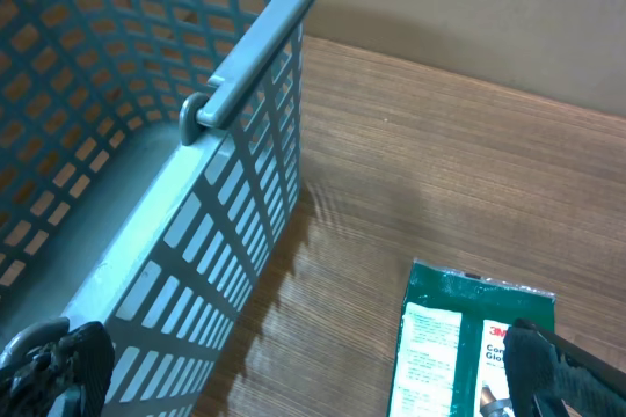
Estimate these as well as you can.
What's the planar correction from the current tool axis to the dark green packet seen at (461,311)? right 14.8 cm, then down 17.7 cm
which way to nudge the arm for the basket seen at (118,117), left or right left
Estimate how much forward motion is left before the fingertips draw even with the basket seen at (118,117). about 37.0 cm
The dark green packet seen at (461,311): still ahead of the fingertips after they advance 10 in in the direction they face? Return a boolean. false
